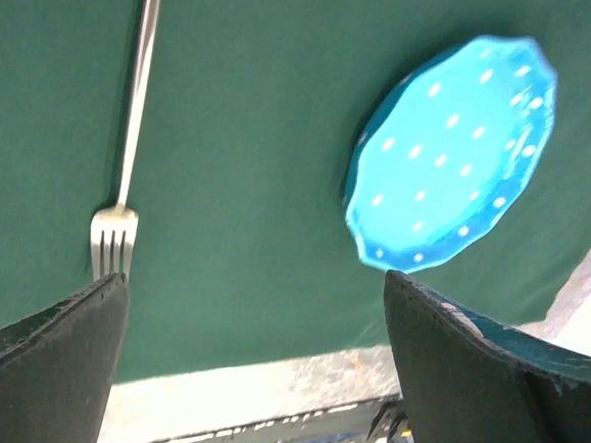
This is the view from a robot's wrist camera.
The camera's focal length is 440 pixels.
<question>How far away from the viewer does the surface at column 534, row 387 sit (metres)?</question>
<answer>approx. 0.071 metres</answer>
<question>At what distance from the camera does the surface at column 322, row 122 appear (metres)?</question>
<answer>approx. 0.297 metres</answer>
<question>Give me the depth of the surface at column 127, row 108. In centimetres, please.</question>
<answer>approx. 22.7 centimetres</answer>
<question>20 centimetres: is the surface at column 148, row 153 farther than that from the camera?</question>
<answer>yes</answer>
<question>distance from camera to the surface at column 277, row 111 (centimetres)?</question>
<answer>approx. 27.5 centimetres</answer>
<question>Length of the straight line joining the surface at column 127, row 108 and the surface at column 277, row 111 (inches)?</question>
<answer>approx. 3.6 inches</answer>
